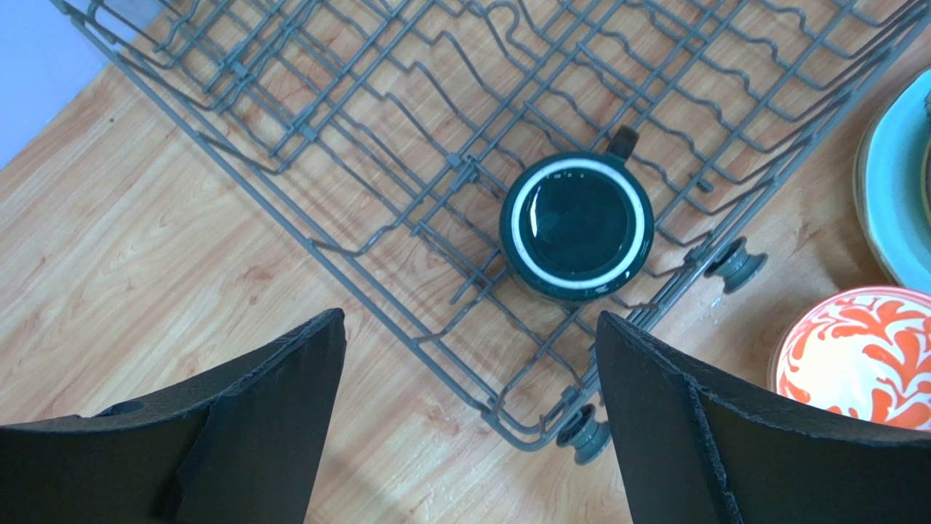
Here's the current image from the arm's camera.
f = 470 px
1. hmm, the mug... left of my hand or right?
Right, I think.
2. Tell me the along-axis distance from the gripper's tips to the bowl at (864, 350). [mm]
69 mm more.
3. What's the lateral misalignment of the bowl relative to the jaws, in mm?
My estimate is 247 mm right.
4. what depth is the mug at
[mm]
It's 252 mm away.
